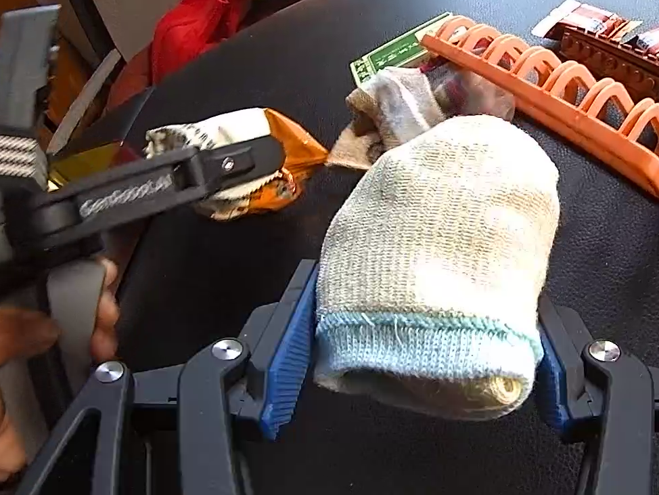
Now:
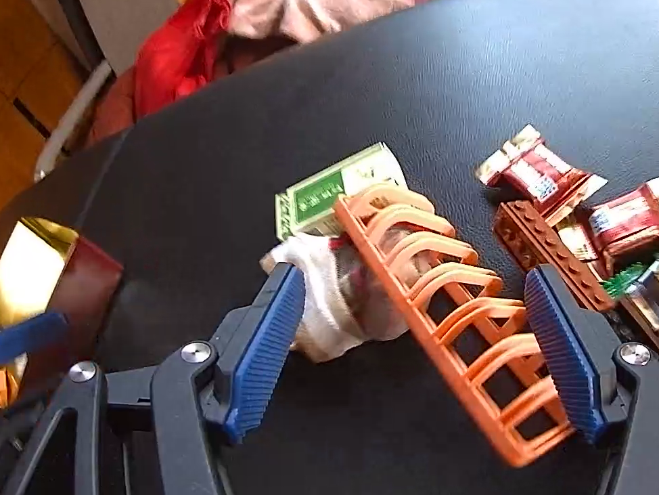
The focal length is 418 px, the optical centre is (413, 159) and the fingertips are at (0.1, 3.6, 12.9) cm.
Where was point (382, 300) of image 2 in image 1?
[479, 97]
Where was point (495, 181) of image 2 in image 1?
[553, 31]
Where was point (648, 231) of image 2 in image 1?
out of view
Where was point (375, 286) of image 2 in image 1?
[472, 88]
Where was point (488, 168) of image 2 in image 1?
[541, 27]
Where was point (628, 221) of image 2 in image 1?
out of view
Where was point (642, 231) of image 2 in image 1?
out of view
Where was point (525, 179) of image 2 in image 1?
[579, 23]
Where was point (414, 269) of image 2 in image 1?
[509, 59]
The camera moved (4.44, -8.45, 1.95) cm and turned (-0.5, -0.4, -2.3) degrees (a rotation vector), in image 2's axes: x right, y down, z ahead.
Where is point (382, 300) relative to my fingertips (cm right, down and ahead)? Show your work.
Match in image 1: (479, 97)
Lens distortion: small
Without the rotation = (479, 97) rotated by (0.5, 0.4, 2.3) degrees = (485, 96)
Disparity in y = 96 - 300 = -204 px
Pixels from centre = 96 - 159 = -63 px
Depth = (focal length × move down - pixels from centre × move ahead) / disparity = (418 × (-8.45) - (-63) × 1.95) / (-204) = (-3532.1 - (-122.85)) / (-204) = -3409.25 / (-204) = 16.7 cm
Right of the camera ≈ -1.3 cm
Down from the camera ≈ 5.9 cm
Offset = (right, down, depth) - fingertips = (-1.3, 5.9, 16.7) - (0.1, 3.6, 12.9) = (-1.4, 2.3, 3.8) cm
Between the fingers? no
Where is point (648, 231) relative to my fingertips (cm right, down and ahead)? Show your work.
Match in image 1: out of view, so can't triangulate
Depth by eye ≈ 15.3 cm
Right of the camera ≈ 9.8 cm
Down from the camera ≈ 3.0 cm
Offset = (right, down, depth) - fingertips = (9.8, 3.0, 15.3) - (0.1, 3.6, 12.9) = (9.7, -0.6, 2.4) cm
Between the fingers? no
